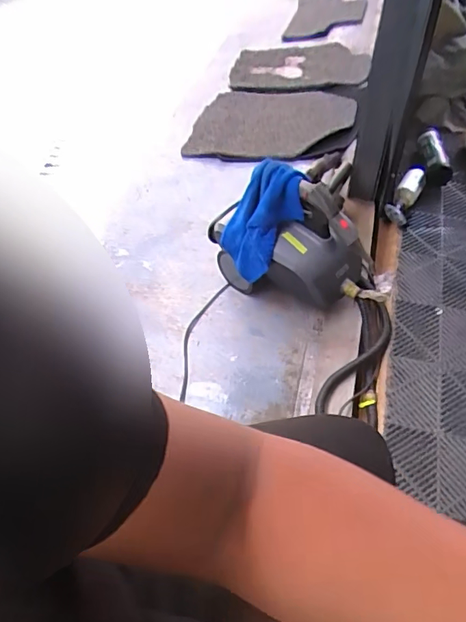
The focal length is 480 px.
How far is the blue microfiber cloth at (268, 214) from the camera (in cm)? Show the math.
Edges: (293, 167), (239, 273)
Real size ≈ 29.4 cm
Size in pixels = √((293 - 239)² + (273 - 167)²) = 119 px
Distance from the camera = focal length × real size / size in pixels = 480 × 29.4 / 119 = 118.6 cm
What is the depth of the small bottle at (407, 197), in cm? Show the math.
Edges: (419, 167), (392, 223)
Real size ≈ 19.2 cm
Size in pixels = √((419 - 392)² + (223 - 167)²) = 62 px
Distance from the camera = focal length × real size / size in pixels = 480 × 19.2 / 62 = 148.6 cm
